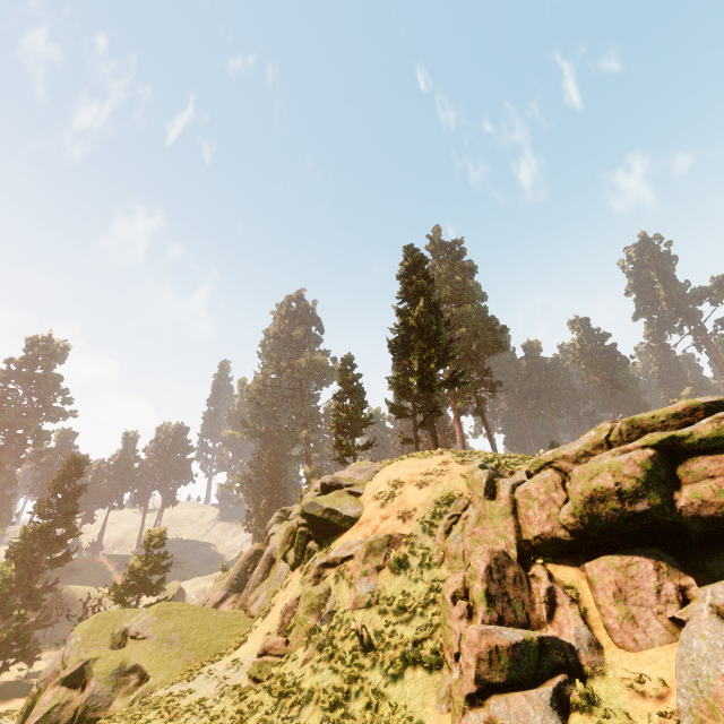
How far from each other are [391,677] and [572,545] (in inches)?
224

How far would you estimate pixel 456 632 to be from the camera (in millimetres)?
8141

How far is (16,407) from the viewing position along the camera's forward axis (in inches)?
2965

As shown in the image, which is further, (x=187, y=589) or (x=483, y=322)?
(x=187, y=589)

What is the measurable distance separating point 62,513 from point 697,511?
64.2 meters

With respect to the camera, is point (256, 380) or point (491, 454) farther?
point (256, 380)

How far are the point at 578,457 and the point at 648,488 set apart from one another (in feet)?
8.11

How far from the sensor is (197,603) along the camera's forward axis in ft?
99.4

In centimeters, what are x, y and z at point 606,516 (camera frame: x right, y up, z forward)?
(591, -373, 873)

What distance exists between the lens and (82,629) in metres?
21.9

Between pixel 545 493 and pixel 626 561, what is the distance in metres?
2.54

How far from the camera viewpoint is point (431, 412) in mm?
23250

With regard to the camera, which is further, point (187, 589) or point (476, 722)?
point (187, 589)

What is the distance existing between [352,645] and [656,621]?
7.56 meters

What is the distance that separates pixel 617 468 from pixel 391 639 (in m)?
7.40

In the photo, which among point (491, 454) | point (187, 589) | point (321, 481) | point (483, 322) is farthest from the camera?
point (187, 589)

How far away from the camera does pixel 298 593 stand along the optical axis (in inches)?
585

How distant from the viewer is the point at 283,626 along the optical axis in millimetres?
13430

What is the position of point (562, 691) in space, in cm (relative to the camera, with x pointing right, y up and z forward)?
(368, -604, 663)

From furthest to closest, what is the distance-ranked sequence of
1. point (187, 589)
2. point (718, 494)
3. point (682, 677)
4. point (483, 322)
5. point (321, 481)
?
point (187, 589), point (483, 322), point (321, 481), point (718, 494), point (682, 677)

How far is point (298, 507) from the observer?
3797 cm

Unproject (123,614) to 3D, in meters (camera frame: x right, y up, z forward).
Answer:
(-15.81, -16.78, 24.03)

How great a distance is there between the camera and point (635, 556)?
27.4 feet
